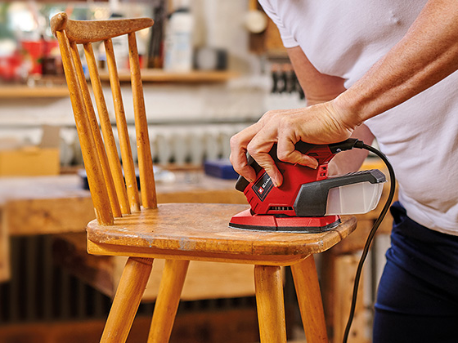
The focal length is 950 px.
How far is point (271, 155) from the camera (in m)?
1.406
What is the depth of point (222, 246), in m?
1.339
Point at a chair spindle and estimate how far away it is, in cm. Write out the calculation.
Pixel: (85, 136)
Endpoints: (59, 30), (106, 224)
Apparent size = sqrt((106 - 59)^2 + (224 - 30)^2) = 200 px
Real size: about 31.1 cm
Distance from the camera = focal length * real size / apparent size = 950 * 31.1 / 200 = 147.7 cm
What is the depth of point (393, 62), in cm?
128.1
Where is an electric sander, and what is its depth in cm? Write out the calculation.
Pixel: (307, 193)
Endpoints: (231, 219), (384, 176)
Apparent size = sqrt((384 - 231)^2 + (219 - 176)^2) = 159 px
Real size: about 24.0 cm
Distance from the camera = focal length * real size / apparent size = 950 * 24.0 / 159 = 143.4 cm
